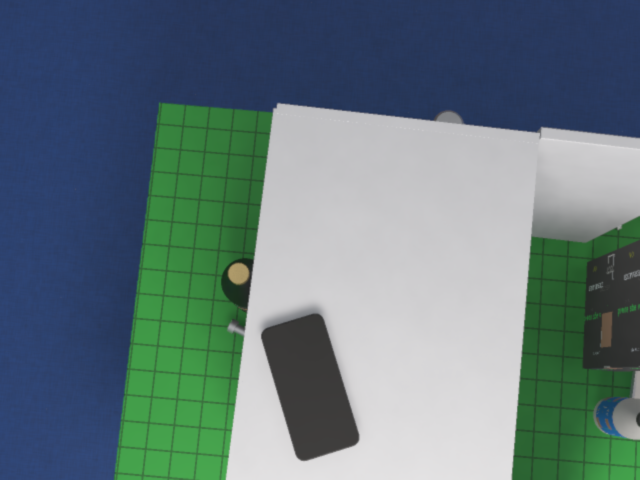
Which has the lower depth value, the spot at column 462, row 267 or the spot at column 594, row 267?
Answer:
spot at column 462, row 267
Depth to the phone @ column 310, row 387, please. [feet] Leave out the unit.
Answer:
3.2
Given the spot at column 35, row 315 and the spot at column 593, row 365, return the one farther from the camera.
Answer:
spot at column 35, row 315
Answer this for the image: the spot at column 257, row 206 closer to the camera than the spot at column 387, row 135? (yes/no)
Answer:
No
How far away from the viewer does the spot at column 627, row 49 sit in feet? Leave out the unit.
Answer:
7.8
